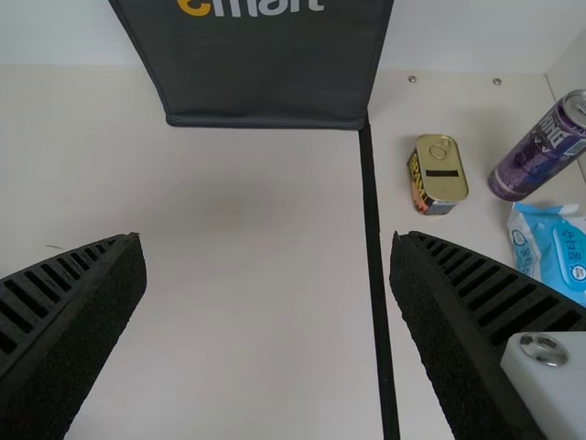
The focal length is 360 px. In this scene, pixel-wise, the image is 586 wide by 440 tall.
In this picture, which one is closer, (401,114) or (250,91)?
(250,91)

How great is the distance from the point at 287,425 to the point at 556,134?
422 mm

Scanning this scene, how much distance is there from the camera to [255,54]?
427 millimetres

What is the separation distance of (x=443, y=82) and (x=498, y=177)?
20.0 centimetres

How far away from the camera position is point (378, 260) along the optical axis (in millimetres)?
455

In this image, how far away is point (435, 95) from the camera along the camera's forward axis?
0.572 m

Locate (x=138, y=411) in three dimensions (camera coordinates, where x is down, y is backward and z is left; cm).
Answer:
(20.5, -38.1, 16.6)

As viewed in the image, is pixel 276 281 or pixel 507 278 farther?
pixel 276 281

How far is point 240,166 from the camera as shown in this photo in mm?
511

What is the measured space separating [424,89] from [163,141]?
41.7cm

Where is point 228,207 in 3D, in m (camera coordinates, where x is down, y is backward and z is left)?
(-0.016, -0.483, 0.087)

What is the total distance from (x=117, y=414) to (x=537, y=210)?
0.544 meters

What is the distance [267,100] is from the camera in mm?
497

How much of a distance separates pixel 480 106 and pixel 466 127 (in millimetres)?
52

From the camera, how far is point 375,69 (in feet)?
1.467

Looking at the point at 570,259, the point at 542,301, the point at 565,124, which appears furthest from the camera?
the point at 570,259

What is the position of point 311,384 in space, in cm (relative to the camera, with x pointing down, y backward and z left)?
(18.1, -39.4, -2.0)

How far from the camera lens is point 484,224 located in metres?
0.479

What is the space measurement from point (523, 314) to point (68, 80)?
695mm

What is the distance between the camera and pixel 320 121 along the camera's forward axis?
0.530m

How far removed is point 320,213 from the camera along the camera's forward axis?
1.581 feet

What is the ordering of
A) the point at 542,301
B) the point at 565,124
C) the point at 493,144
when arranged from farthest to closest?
the point at 493,144, the point at 565,124, the point at 542,301

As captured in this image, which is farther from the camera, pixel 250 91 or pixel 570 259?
pixel 250 91
